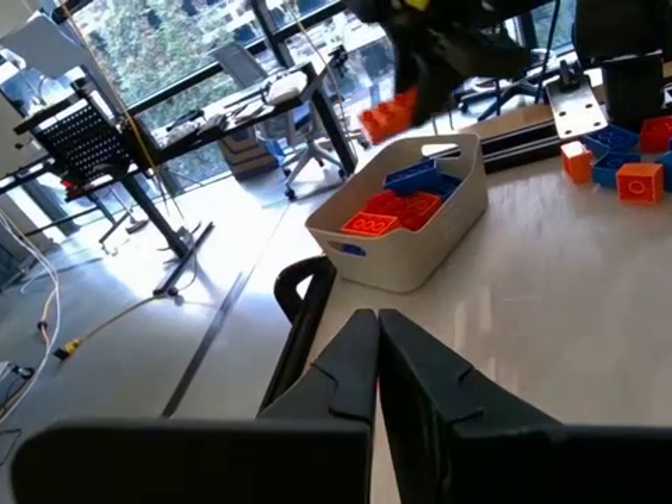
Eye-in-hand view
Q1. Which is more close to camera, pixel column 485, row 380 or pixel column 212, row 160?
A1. pixel column 485, row 380

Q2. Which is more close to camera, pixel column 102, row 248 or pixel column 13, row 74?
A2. pixel column 13, row 74

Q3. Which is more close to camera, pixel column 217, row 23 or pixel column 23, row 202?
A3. pixel column 217, row 23

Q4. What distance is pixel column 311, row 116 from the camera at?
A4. 2.79 meters

